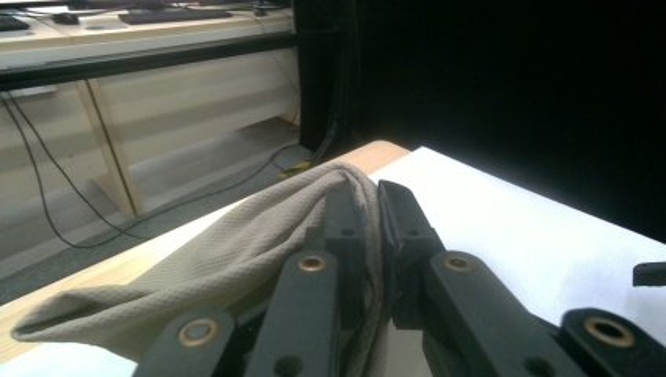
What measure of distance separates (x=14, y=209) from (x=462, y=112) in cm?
183.6

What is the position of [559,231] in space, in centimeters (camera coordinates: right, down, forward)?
(31.7, 6.0, 47.4)

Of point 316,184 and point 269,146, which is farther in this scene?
point 269,146

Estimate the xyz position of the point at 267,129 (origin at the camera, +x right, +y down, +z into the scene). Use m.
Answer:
(-0.431, -0.389, 2.242)

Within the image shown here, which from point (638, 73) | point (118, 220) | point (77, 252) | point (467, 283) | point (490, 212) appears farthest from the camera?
point (118, 220)

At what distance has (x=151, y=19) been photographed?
1.329 meters

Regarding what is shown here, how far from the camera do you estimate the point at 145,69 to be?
0.918 meters

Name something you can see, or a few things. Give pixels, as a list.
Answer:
- cloth (236,242)

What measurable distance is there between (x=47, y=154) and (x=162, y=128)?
0.403 meters

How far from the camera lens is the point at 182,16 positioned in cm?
141.6

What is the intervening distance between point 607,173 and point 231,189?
4.761 ft

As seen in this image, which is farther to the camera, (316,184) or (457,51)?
(457,51)

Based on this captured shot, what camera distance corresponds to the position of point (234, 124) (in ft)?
5.519

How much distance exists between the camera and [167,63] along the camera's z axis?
0.957 m

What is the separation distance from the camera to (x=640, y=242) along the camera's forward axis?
0.461m

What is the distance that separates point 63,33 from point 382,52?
1106 millimetres

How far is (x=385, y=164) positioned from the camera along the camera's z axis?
652mm

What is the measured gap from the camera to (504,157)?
1.058m
